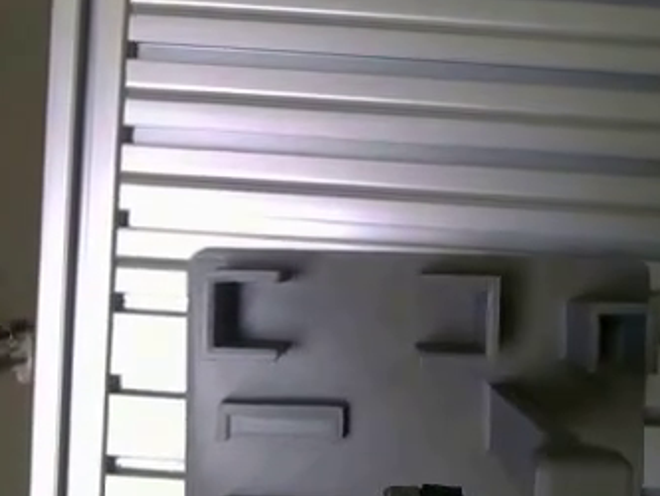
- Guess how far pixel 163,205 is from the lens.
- The z-distance from the camera to pixel 163,205 is 377 millimeters.
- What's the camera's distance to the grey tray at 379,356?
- From the look of it, the grey tray at 379,356 is 363 millimeters from the camera.
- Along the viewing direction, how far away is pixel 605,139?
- Relative to the camera, pixel 605,139 sits at a depth of 367 millimeters.
